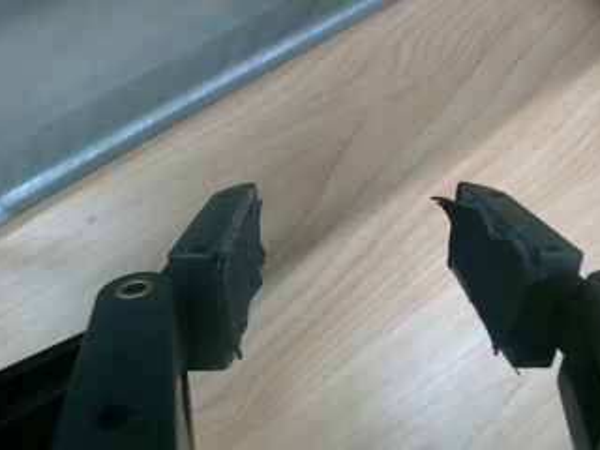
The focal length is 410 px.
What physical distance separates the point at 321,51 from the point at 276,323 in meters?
0.13

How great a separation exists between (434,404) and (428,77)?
0.15m

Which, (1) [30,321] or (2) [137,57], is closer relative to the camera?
(1) [30,321]

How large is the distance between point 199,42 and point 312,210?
0.330 feet

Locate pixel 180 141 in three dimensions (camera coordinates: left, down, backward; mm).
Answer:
(54, -39, -192)

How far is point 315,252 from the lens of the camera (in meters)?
0.18

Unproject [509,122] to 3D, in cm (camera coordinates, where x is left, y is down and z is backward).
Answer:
(-10.5, -5.1, -19.6)

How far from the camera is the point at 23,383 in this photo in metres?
0.07

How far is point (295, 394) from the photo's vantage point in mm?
167

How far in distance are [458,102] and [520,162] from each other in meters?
0.04

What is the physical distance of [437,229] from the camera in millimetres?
183

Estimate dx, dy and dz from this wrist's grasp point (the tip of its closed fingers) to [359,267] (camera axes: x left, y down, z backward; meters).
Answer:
(-0.014, 0.023, -0.072)

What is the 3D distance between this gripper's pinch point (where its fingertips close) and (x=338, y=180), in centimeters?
8.3

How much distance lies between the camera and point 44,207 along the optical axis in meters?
0.18

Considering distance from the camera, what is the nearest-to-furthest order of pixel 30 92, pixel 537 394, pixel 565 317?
pixel 565 317, pixel 537 394, pixel 30 92

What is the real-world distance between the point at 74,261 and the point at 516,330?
6.76 inches

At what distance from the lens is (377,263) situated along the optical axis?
0.18 metres

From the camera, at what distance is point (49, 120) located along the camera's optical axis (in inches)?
7.49

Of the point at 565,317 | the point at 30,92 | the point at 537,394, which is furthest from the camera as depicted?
the point at 30,92

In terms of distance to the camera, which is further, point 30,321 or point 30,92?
point 30,92

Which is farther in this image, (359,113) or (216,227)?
(359,113)

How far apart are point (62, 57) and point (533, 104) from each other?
0.760 feet

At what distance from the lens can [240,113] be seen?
196 mm

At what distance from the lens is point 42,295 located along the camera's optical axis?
0.18 metres

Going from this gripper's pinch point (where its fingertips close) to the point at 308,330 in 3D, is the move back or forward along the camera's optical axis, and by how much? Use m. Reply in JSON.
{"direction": "forward", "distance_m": 0.066}

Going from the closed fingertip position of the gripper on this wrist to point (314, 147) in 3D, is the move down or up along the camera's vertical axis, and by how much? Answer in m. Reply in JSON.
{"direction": "up", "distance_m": 0.032}

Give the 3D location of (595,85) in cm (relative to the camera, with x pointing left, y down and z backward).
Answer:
(-15.6, -7.4, -20.2)
